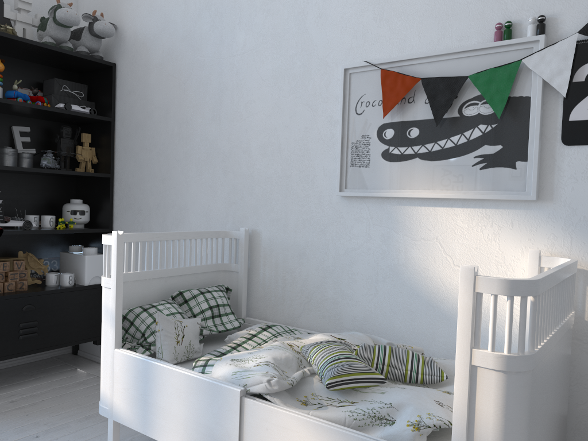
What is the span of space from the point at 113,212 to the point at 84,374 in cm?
88

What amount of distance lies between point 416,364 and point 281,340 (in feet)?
1.63

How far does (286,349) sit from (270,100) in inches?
44.1

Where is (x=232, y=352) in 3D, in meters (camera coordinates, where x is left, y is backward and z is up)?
(0.20, -1.67, -0.42)

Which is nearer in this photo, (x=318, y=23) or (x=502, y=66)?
(x=502, y=66)

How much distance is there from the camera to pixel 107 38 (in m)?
2.85

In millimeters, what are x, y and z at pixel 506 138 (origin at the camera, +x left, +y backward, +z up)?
(-661, -1583, 267)

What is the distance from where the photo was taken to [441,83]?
1682 millimetres

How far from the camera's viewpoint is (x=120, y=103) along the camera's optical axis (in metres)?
2.78

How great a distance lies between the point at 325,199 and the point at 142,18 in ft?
4.91

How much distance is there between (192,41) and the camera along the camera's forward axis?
8.02ft

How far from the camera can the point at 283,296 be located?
2.14 metres

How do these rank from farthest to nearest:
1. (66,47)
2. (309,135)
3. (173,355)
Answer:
1. (66,47)
2. (309,135)
3. (173,355)

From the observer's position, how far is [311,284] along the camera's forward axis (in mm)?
2051

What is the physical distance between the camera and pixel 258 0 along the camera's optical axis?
2195 millimetres

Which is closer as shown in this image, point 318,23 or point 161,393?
point 161,393

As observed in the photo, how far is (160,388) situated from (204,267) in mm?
695

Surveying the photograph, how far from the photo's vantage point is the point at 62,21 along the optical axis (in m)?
2.49

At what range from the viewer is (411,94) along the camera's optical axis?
1.77 meters

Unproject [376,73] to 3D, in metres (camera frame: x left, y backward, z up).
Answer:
(-0.30, -1.84, 0.55)

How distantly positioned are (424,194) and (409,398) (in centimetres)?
75

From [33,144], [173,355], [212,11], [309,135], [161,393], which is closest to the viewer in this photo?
[161,393]
